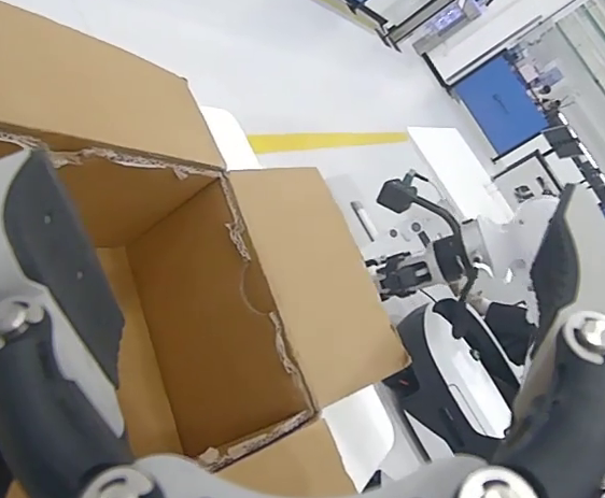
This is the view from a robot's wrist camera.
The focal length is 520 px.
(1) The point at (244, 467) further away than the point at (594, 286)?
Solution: Yes.
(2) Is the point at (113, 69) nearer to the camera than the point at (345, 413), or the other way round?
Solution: The point at (113, 69).
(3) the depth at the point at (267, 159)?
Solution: About 2.333m.
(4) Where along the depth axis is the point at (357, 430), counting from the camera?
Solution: About 0.764m.
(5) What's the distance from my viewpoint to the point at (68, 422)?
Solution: About 0.077m.
